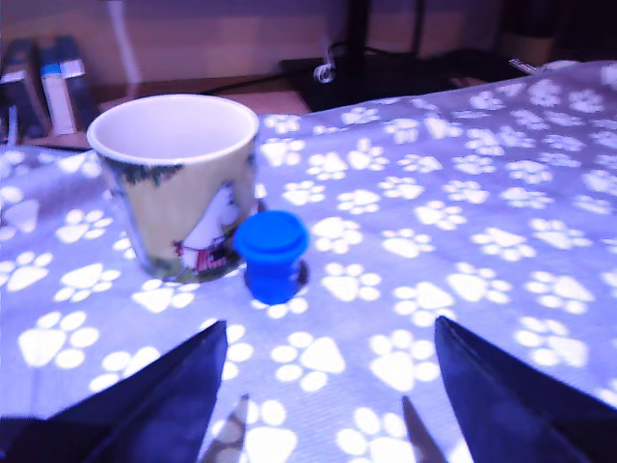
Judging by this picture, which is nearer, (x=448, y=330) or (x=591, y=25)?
(x=448, y=330)

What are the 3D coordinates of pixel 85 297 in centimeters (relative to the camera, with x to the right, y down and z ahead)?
(-11.9, 3.3, 23.1)

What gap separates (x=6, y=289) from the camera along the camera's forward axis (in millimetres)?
234

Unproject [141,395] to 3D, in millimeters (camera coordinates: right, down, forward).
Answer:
(-33, 31, 85)

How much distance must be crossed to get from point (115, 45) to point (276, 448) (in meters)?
0.477

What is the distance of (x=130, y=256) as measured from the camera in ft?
0.852

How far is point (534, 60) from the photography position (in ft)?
1.856

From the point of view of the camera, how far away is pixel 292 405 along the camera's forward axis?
18.4cm

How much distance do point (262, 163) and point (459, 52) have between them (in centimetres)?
39.7

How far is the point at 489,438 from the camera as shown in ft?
0.309

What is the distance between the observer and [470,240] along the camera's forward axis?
28.0 centimetres

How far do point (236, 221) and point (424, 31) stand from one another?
1.613 ft

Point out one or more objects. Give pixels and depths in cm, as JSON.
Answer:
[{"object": "table", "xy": [501, 241], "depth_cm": 28.0}]

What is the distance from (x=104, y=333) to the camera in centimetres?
21.2

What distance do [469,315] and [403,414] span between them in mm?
71

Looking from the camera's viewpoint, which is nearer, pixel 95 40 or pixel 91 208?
pixel 91 208

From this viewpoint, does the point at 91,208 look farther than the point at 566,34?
No

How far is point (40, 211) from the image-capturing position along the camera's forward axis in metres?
0.273
